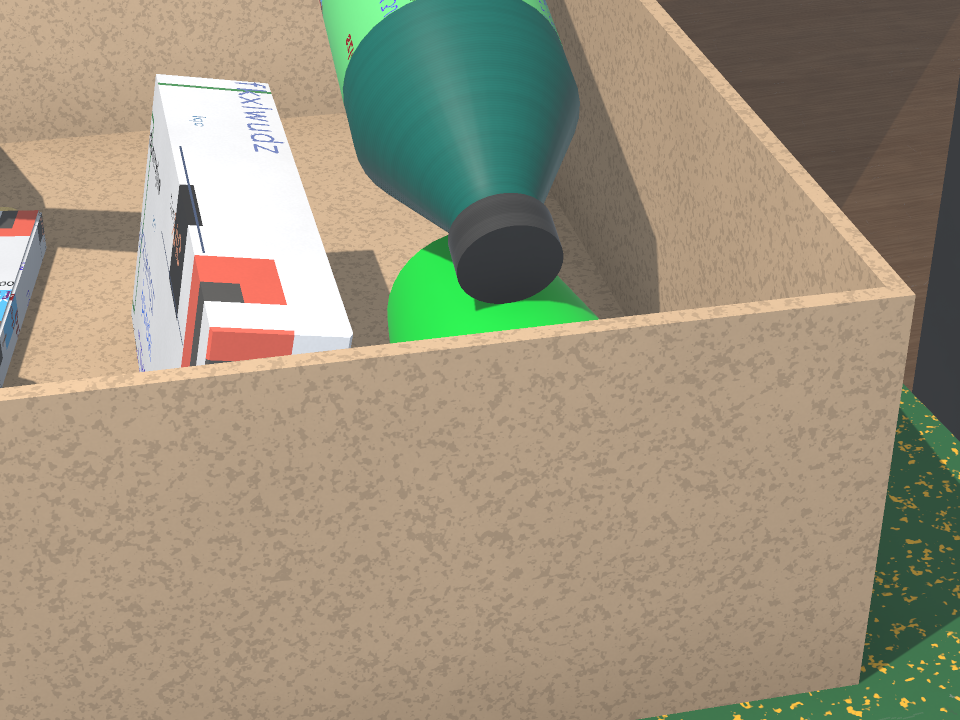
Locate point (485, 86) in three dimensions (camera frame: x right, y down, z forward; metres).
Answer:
(0.002, -0.077, 0.515)

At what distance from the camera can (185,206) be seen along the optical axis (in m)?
0.519

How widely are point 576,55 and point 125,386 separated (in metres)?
0.327

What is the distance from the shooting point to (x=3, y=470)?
0.400 metres

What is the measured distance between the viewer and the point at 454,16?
1.717 ft

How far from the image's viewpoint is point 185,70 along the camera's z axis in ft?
2.559

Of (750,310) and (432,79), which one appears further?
(432,79)

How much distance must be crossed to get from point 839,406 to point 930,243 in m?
1.862

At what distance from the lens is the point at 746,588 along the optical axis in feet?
1.534

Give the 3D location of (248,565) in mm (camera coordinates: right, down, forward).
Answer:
(-54, 48, 428)

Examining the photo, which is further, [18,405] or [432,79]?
[432,79]

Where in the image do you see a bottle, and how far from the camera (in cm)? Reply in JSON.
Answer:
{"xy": [463, 125], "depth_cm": 51.2}

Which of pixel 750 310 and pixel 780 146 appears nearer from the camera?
pixel 750 310

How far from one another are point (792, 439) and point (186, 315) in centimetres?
16.9

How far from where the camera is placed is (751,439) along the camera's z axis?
0.443 meters

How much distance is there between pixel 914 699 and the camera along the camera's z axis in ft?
1.607

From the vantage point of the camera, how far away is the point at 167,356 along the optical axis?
0.541 metres

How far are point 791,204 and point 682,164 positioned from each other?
90 millimetres
